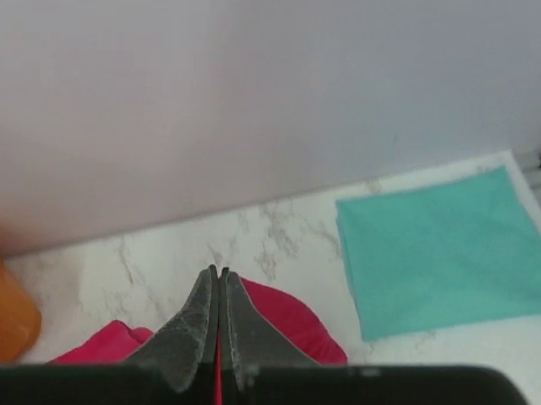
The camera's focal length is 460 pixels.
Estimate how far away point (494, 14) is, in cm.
47.4
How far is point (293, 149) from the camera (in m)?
0.64
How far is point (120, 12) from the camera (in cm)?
46.4
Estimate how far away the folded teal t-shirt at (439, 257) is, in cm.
55.6
